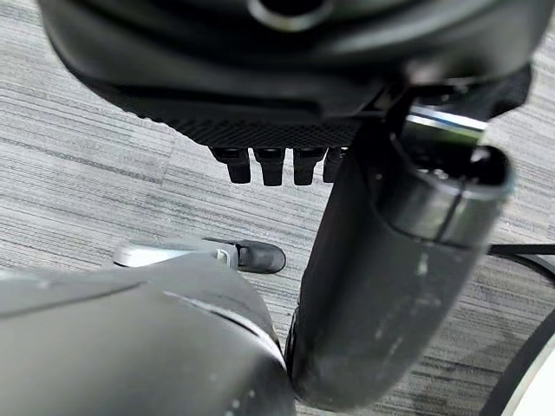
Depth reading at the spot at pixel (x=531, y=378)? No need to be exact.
About 26cm
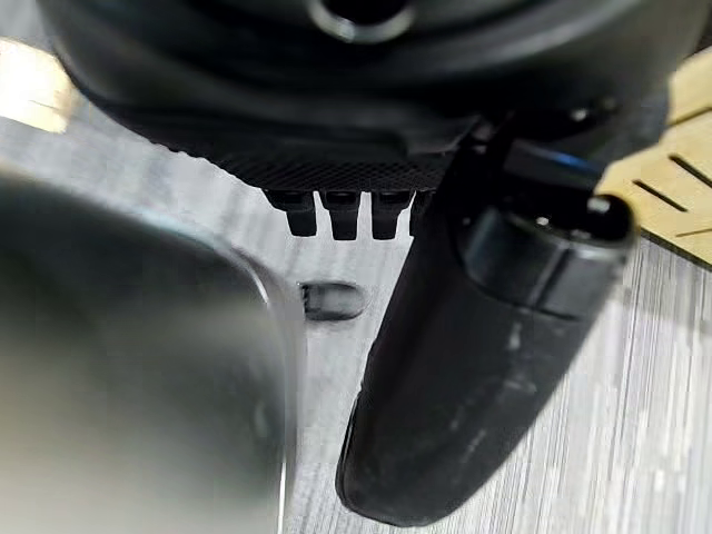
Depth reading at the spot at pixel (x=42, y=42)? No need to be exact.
About 53cm
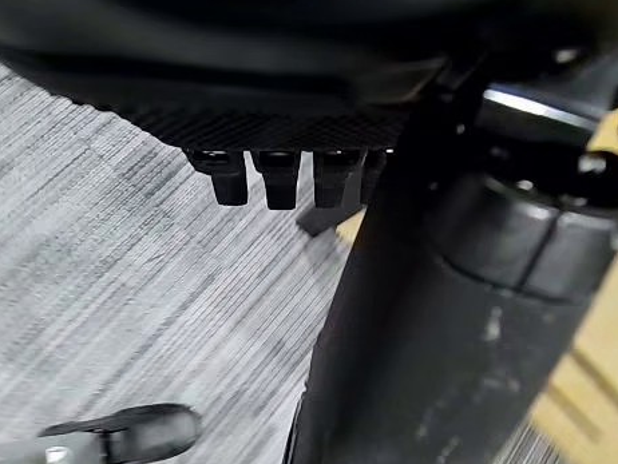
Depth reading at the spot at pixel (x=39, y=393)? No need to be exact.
About 51cm
